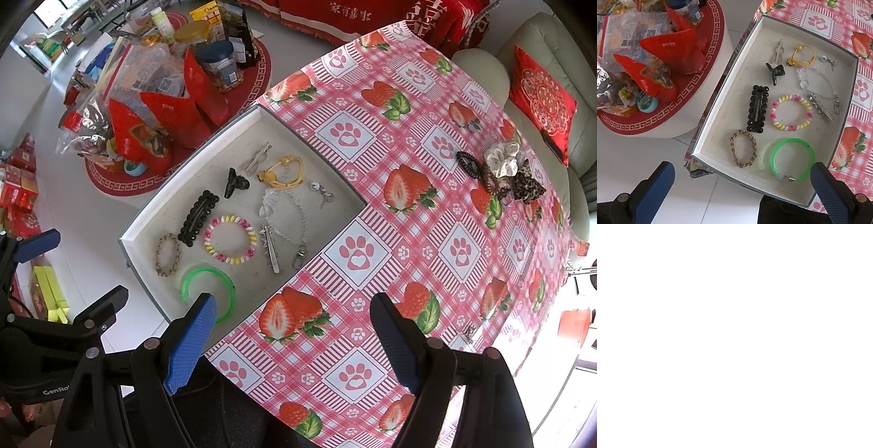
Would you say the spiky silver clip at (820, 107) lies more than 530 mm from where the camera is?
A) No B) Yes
A) No

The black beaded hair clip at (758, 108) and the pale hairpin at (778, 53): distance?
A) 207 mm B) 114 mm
B) 114 mm

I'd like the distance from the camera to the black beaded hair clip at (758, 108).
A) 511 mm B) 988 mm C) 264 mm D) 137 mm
C) 264 mm

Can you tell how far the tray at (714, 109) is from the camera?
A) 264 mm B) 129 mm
A) 264 mm

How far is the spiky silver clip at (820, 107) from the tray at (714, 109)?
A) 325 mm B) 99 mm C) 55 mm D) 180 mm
D) 180 mm

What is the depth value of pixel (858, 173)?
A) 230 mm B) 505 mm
A) 230 mm

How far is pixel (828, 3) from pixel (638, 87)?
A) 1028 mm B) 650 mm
B) 650 mm

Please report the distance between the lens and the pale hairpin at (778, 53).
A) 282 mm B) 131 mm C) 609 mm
A) 282 mm

